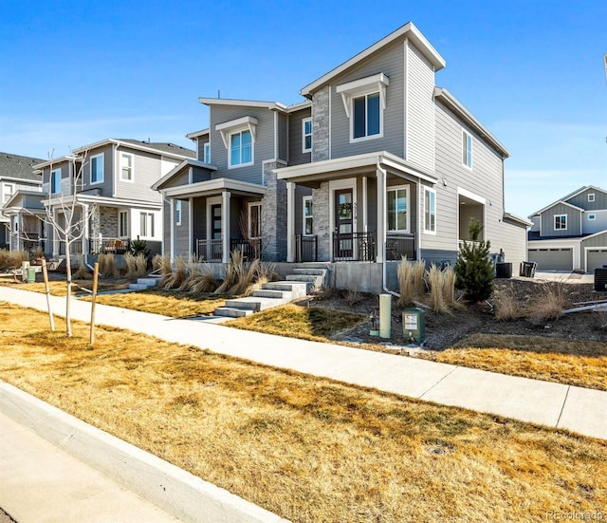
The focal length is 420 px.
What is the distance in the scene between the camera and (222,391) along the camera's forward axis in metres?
5.16

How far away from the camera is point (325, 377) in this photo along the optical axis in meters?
5.81

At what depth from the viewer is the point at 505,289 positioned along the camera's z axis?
1299 cm

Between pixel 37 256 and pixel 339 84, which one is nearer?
pixel 339 84

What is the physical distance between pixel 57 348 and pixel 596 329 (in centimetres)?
977

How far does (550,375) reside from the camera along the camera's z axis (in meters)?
5.78

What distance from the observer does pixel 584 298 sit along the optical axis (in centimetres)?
1024

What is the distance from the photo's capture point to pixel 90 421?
4289mm

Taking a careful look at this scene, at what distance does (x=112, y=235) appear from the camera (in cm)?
2655

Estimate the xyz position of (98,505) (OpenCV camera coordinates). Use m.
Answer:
(-1.47, 1.75, 3.01)

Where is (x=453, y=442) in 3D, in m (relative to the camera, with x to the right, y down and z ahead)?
(1.33, 1.61, 3.73)

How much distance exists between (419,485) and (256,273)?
37.2ft

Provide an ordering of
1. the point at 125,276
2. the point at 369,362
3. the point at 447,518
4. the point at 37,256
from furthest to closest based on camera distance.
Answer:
1. the point at 37,256
2. the point at 125,276
3. the point at 369,362
4. the point at 447,518

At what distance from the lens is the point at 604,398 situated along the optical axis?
4930 mm

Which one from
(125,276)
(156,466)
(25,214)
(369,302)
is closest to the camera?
(156,466)

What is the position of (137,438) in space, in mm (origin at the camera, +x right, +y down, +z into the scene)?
(-1534, 1634, 3873)

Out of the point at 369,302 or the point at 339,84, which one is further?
the point at 339,84

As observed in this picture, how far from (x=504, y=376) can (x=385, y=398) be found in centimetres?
201

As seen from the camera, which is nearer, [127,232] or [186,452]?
[186,452]

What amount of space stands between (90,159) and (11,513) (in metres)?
28.1

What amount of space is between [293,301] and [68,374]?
655 cm

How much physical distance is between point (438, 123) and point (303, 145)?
18.4 ft

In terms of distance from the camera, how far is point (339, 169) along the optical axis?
13.3m
